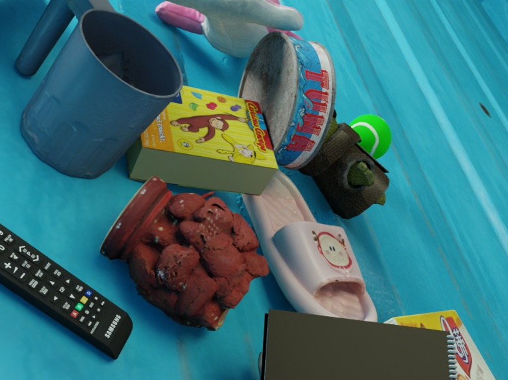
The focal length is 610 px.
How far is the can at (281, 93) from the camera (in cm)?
61.3
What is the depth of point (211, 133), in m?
0.54
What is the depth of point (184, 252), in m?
0.41
